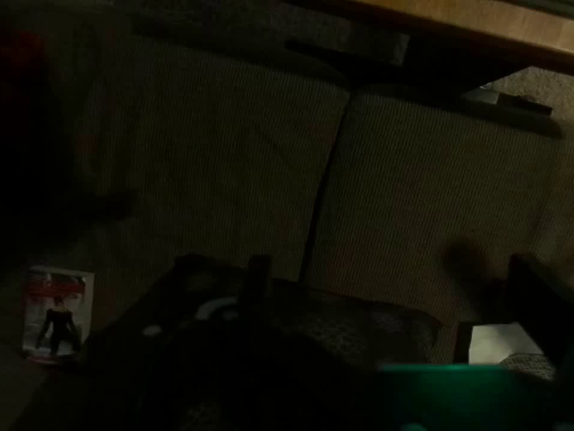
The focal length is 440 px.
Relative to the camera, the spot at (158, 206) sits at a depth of 78.7 cm.
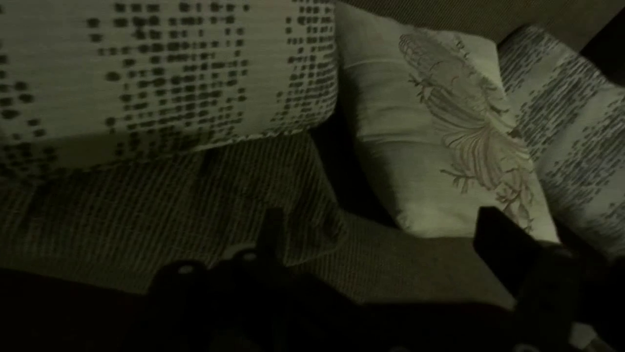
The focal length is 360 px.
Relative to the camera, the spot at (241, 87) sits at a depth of 25.1 cm.
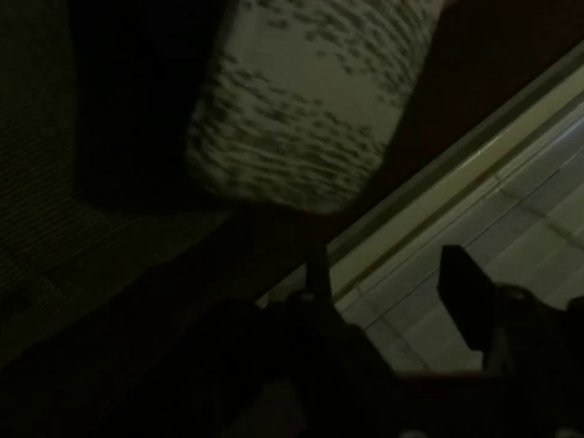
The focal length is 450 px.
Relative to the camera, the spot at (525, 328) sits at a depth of 10.4 cm.
